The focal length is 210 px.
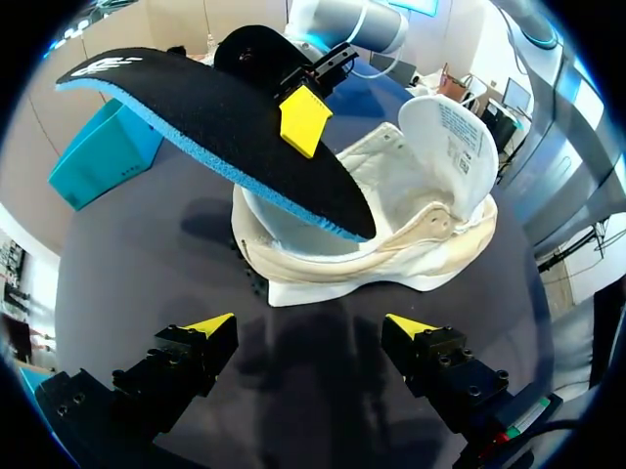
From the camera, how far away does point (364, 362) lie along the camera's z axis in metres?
0.162

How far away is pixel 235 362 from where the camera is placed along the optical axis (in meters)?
0.160

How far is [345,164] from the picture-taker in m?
0.153

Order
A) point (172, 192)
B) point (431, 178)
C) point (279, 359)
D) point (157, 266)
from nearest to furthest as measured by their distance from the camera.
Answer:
point (431, 178) < point (279, 359) < point (157, 266) < point (172, 192)

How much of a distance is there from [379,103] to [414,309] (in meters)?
0.426

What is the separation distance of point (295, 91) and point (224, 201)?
182 millimetres

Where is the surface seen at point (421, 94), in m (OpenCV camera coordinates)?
(0.600, -0.793, 0.804)

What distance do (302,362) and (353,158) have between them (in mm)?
178

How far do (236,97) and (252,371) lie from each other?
0.679 feet

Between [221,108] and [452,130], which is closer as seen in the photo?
[221,108]

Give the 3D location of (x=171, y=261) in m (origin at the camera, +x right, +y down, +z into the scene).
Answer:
(-0.166, 0.026, 0.206)

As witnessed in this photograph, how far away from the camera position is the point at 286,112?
0.098 m

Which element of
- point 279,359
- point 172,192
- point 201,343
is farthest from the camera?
point 172,192

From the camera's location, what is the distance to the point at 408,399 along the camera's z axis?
0.458 feet

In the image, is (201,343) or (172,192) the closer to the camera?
(201,343)

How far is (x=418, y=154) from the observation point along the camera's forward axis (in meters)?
0.133

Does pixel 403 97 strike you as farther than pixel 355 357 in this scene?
Yes

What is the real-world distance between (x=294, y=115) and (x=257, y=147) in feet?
0.133

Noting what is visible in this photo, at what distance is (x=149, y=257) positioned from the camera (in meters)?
0.207

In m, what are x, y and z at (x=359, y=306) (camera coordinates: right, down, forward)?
(0.046, 0.064, 0.186)

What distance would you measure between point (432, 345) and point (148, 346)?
26.4cm

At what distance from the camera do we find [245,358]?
16.3cm

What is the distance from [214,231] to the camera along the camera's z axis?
22.5cm
